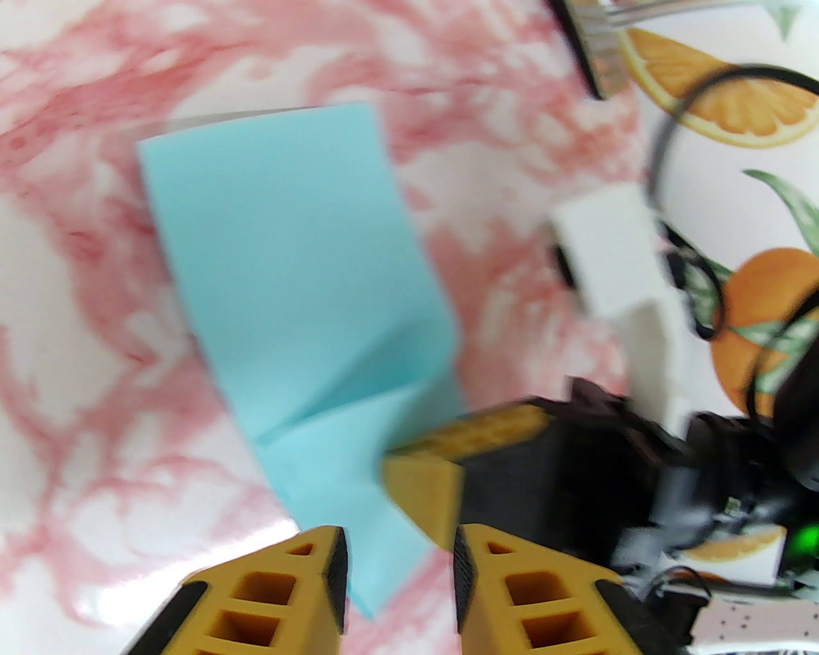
The left-right offset of the thin pale-blue paper sheet near (x=320, y=315) with respect to the end effector is 1.8 centimeters left.
Per the wrist feed, pointing the jaws at the thin pale-blue paper sheet near (x=320, y=315) needs a move up.
The approach-axis offset between the TCP and the thin pale-blue paper sheet near (x=320, y=315) is 7.5 centimeters.
